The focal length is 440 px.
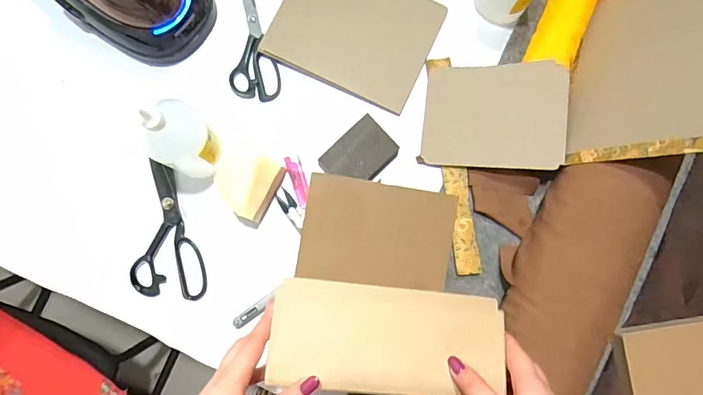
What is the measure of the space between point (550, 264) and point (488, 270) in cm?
10.1

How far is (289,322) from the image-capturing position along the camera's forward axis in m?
0.418

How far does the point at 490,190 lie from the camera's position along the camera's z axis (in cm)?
62.2

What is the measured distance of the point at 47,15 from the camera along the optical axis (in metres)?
0.620

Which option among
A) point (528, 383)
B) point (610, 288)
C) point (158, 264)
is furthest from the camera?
point (158, 264)

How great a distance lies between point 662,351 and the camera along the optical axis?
0.575m

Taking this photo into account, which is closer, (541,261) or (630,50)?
(541,261)

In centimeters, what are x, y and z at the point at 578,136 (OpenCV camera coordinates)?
(34.7, -9.3, 68.0)

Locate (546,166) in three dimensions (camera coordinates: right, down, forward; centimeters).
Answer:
(25.8, -4.1, 58.9)

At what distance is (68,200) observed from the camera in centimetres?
63.8

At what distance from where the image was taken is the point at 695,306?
24.44 inches

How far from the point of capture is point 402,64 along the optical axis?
641 mm

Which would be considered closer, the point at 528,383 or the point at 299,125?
the point at 528,383

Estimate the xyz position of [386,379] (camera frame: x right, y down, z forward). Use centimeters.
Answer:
(3.3, 17.0, 41.6)

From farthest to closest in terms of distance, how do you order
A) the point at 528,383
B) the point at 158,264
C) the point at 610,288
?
the point at 158,264 > the point at 610,288 > the point at 528,383

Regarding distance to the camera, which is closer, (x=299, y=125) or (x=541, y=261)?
(x=541, y=261)

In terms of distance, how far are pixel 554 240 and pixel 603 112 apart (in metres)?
0.242

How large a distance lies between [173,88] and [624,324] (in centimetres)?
71.2

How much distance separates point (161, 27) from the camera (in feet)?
1.905

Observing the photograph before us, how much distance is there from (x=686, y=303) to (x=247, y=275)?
2.008 feet

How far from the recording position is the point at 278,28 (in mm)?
635

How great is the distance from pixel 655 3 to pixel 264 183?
0.561 meters

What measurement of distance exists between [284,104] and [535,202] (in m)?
0.384
